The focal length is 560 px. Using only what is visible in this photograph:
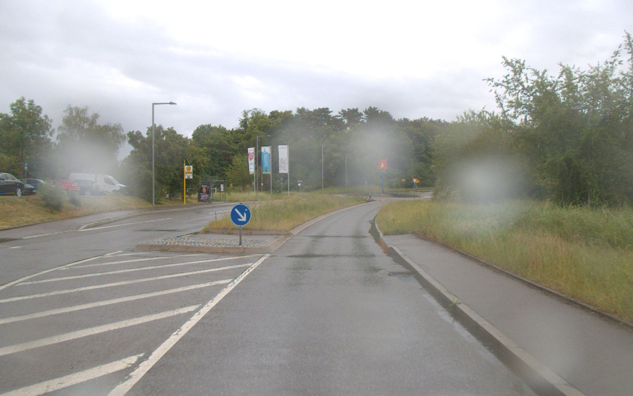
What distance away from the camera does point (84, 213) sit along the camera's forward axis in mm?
31780

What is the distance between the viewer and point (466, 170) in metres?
39.1

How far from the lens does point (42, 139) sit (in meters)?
44.8

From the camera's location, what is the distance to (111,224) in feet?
87.3

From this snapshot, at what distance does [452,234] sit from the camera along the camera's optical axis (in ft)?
51.3

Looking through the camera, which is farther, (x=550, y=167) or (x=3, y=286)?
(x=550, y=167)

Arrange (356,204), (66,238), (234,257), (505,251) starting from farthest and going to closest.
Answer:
(356,204), (66,238), (234,257), (505,251)

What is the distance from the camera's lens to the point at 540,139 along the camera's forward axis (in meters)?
24.9

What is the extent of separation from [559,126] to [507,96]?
320 centimetres

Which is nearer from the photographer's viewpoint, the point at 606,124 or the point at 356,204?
the point at 606,124

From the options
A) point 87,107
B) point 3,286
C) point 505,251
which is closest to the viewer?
point 3,286

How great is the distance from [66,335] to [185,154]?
4991 centimetres

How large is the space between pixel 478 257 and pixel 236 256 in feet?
18.9

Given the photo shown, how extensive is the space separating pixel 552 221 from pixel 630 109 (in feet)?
42.6

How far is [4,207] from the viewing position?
24.5 m

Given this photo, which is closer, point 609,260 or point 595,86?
point 609,260

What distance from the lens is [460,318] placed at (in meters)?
7.49

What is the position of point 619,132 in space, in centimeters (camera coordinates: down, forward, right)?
(-270, 2400, 1314)

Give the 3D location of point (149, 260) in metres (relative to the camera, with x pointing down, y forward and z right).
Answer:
(1.32, 12.42, -3.70)

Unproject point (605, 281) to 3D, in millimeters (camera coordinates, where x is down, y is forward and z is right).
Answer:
(1065, 7390, 3855)

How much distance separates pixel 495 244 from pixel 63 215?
23095 mm

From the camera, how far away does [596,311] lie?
6.74 meters

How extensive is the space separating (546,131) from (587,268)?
1788 cm
